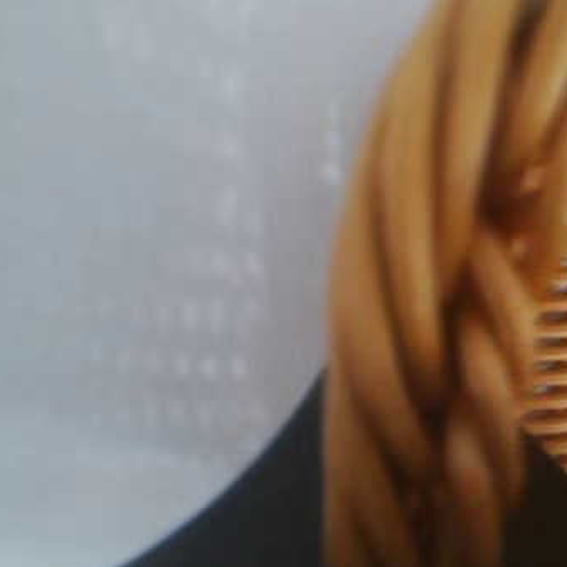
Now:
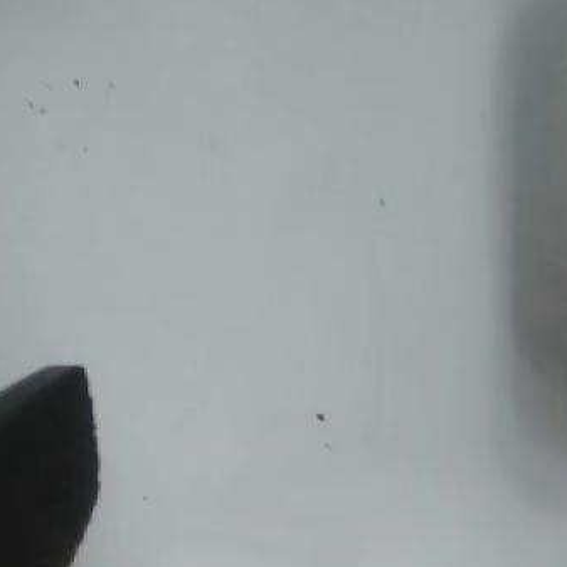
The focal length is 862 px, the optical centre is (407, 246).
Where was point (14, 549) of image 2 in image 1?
on the gripper
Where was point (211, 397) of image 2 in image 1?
out of view
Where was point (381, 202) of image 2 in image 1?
out of view
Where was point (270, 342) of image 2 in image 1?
out of view
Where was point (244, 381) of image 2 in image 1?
out of view
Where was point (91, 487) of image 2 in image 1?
on the gripper
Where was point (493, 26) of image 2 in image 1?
out of view
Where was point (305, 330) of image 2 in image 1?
out of view
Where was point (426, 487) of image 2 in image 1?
out of view
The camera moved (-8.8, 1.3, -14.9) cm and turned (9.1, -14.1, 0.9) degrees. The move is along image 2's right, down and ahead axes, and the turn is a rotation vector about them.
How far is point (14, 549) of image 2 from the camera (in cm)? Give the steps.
In image 1: it moves with the camera, so can't triangulate
Depth by eye ≈ 10.0 cm
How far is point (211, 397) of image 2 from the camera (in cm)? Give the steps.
In image 1: out of view, so can't triangulate
Depth by eye ≈ 29.4 cm
